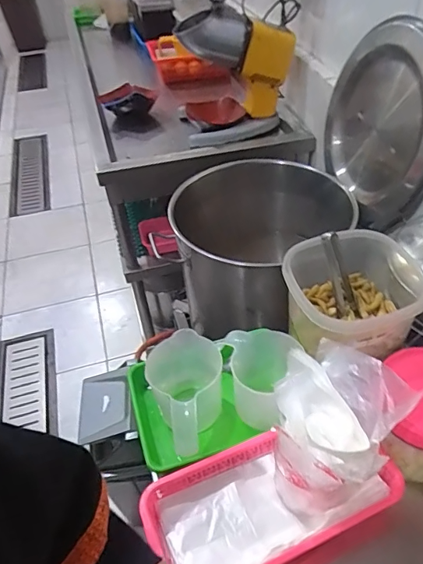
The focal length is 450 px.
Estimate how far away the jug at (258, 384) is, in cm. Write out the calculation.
Opposite edges: (262, 328), (261, 432)
True size ≈ 14.1 cm
Apparent size = √((262 − 261)² + (432 − 328)²) = 104 px
Depth = focal length × true size ÷ apparent size = 450 × 14.1 ÷ 104 = 61.0 cm
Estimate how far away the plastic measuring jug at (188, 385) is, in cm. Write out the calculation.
Opposite edges: (153, 347), (196, 453)
True size ≈ 15.3 cm
Apparent size = √((196 − 153)² + (453 − 347)²) = 114 px
Depth = focal length × true size ÷ apparent size = 450 × 15.3 ÷ 114 = 60.4 cm
